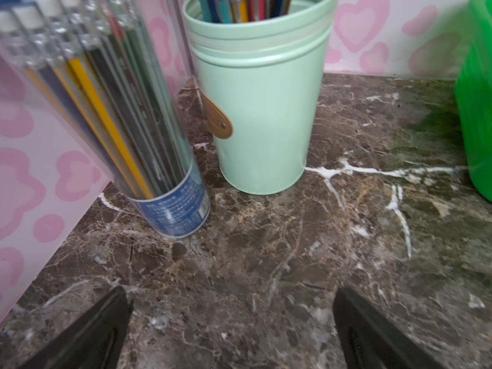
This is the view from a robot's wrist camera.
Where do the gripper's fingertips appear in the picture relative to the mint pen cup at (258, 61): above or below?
Below
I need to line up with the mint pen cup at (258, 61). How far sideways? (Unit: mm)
Right: 15 mm
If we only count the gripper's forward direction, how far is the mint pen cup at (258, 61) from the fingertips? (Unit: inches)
~3.2 in
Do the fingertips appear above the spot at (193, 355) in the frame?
Yes
